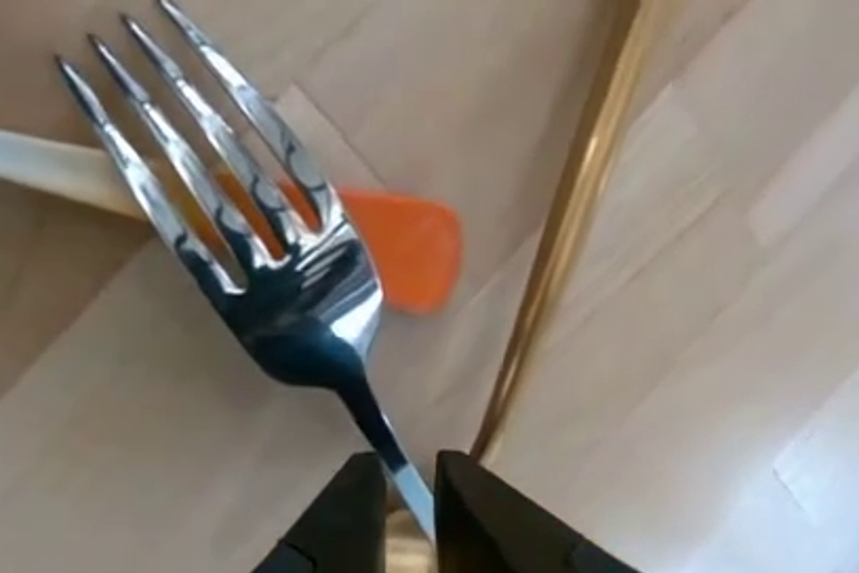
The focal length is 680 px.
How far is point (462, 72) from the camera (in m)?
0.110
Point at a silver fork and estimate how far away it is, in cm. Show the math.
Position in the image: (300, 314)
Edge pixels: (220, 315), (347, 219)
Span in the image = √((347 − 220)² + (315 − 219)²) = 159 px
Physical span ≈ 2.2 cm
Distance from the camera = focal length × physical span ÷ span in the image = 680 × 2.2 ÷ 159 = 9.4 cm
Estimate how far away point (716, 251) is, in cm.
14.3
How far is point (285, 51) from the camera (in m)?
0.099
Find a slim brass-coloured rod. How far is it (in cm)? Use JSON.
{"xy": [598, 133], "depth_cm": 11.8}
